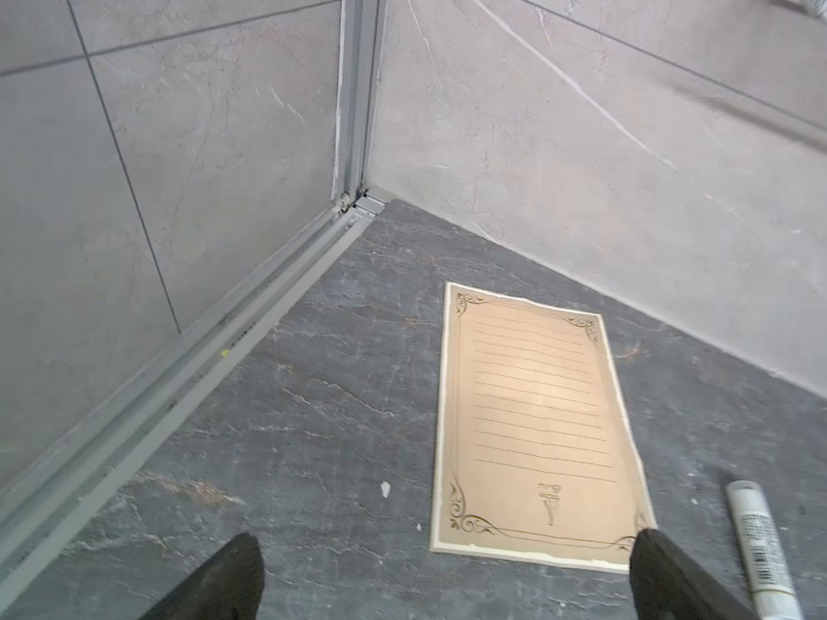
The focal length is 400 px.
### So how far away from us is the white glue stick in this picture?
(A) 63.6 cm
(B) 136.8 cm
(C) 29.6 cm
(D) 13.7 cm
(C) 29.6 cm

### How far do the fingertips need to slide left or right to match up with the white glue stick?
(A) left by 24.3 cm
(B) right by 24.3 cm
(B) right by 24.3 cm

### in the cam frame, jaws up or down toward the white glue stick
(A) down
(B) up
(A) down

